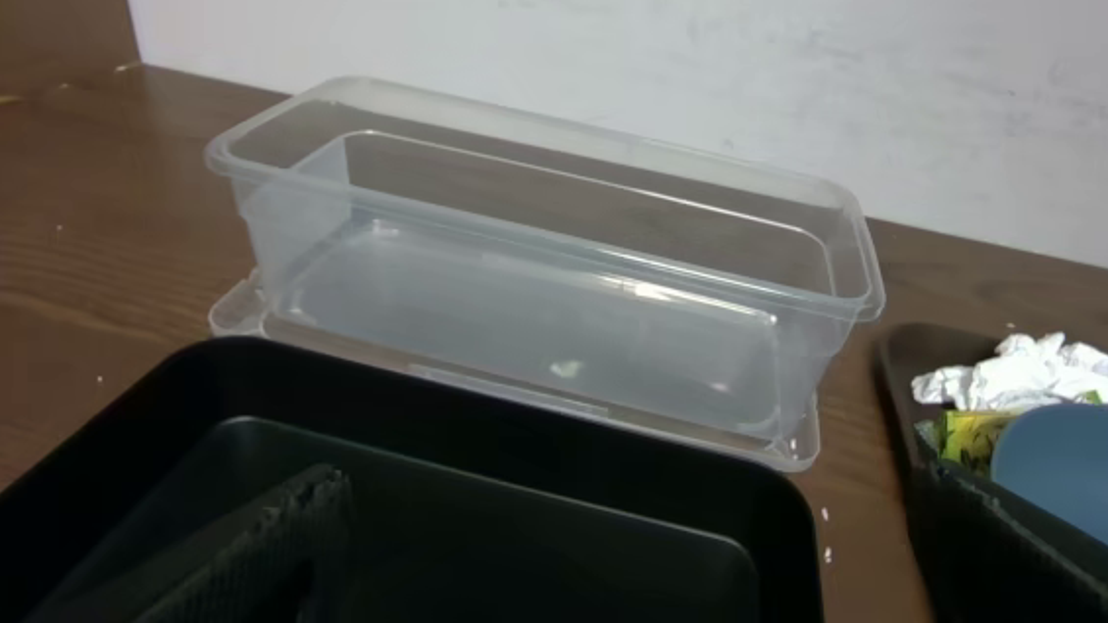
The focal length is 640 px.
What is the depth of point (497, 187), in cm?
40.9
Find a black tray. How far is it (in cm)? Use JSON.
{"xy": [538, 516], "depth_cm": 27.6}
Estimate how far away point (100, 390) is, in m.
0.29
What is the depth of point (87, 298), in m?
0.34
